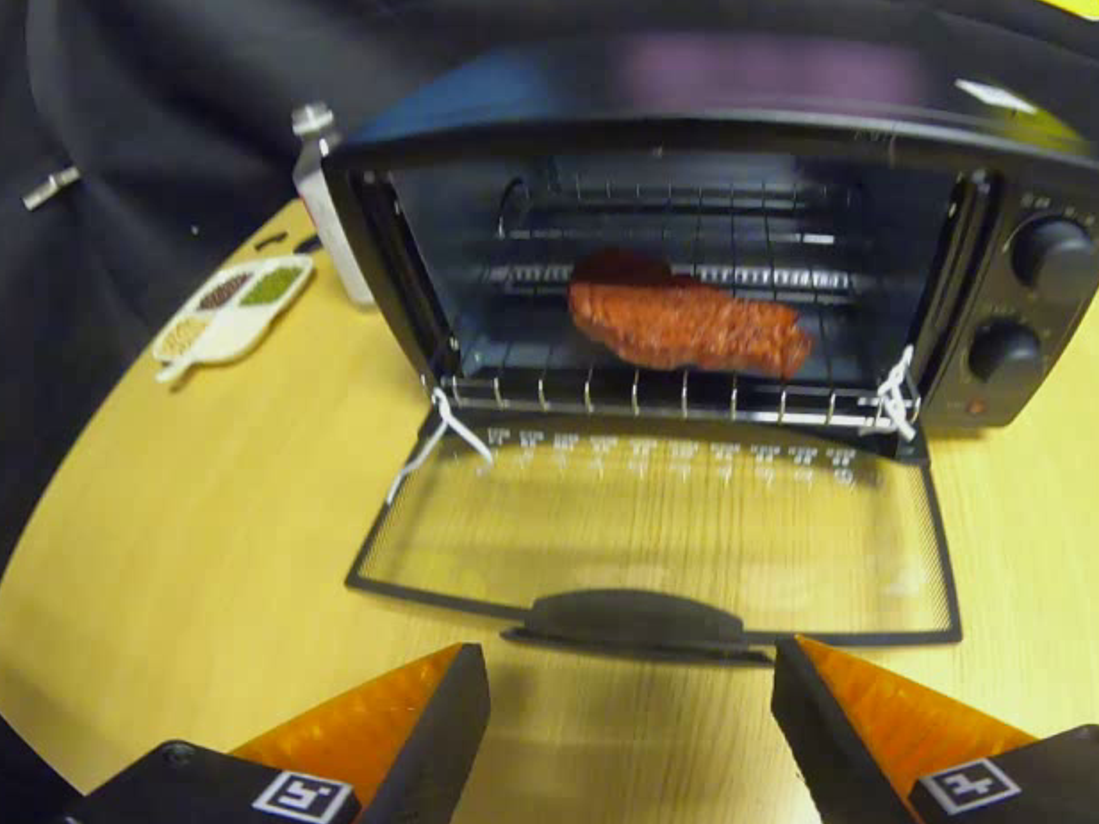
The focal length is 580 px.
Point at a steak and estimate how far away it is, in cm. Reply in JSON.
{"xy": [687, 323], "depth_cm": 23.6}
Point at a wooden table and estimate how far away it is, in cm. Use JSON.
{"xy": [175, 541], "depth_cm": 31.1}
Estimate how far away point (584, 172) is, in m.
0.417
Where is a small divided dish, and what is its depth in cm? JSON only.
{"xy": [232, 313], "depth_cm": 45.4}
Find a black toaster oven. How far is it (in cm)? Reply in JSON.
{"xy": [1033, 291], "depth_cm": 19.1}
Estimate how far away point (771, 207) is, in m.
0.381
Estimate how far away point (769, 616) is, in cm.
23.7
